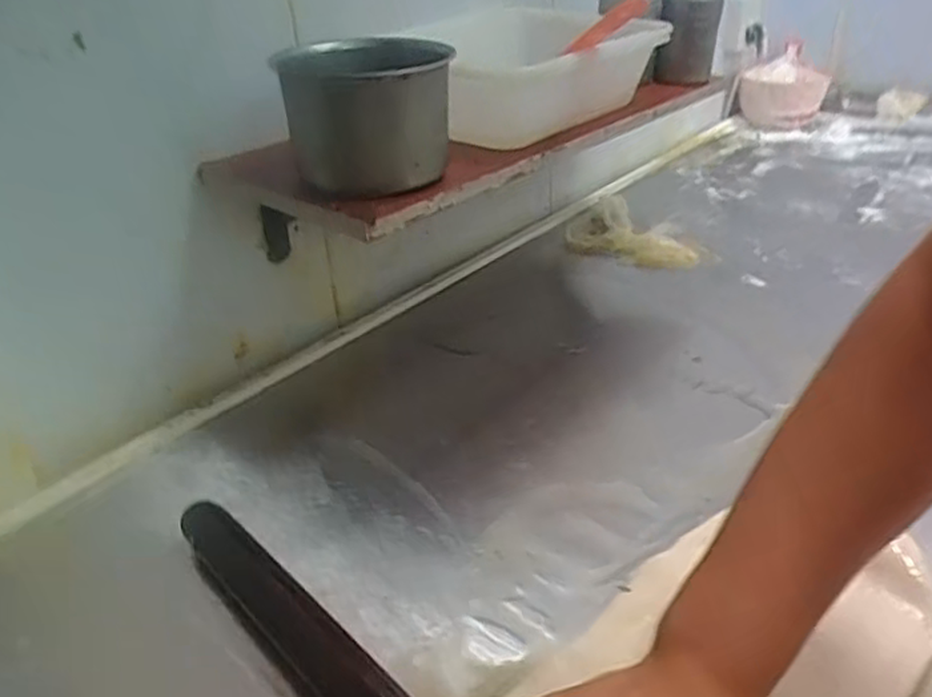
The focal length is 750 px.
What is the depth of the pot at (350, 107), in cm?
55.9
